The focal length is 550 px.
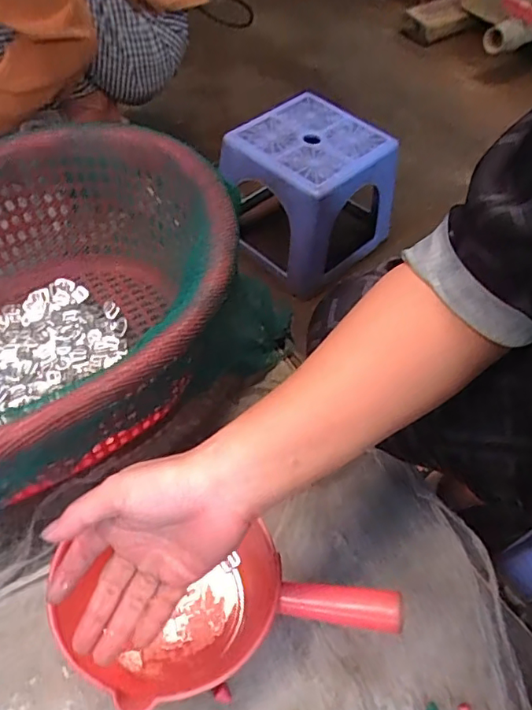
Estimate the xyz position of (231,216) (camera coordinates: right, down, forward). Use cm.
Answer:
(-3.5, -14.1, 55.7)

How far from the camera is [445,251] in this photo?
34.6 centimetres

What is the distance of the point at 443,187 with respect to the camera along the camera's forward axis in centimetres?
110.6

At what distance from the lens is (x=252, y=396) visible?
687mm

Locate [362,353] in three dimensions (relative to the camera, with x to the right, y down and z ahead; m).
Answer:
(0.060, -0.001, 0.337)

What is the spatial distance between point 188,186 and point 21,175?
0.741ft

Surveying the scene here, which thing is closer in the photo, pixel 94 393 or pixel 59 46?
pixel 94 393

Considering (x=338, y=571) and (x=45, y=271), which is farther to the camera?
(x=45, y=271)

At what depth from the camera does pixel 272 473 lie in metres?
0.320

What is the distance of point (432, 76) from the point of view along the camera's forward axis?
1.341 metres

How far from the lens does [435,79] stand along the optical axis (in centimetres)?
133.1

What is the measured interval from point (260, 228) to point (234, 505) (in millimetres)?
867

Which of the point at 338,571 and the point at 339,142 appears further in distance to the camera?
the point at 339,142

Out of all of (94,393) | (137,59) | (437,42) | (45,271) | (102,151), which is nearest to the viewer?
(94,393)

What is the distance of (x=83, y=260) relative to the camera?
77.7 cm

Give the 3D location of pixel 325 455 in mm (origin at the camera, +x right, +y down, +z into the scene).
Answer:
(36, 60, 329)

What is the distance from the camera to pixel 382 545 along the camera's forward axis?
1.892 feet

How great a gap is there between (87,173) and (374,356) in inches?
19.94

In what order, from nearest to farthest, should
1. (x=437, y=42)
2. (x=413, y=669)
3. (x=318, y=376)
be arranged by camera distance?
(x=318, y=376) < (x=413, y=669) < (x=437, y=42)

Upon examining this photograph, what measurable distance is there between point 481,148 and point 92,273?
3.172 feet

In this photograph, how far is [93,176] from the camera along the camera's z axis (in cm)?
68.3

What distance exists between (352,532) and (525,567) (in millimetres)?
201

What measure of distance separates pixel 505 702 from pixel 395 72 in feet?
4.298
